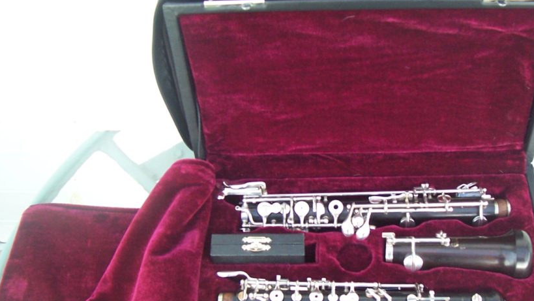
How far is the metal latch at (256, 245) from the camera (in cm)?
57.4
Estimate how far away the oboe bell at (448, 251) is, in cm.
58.5
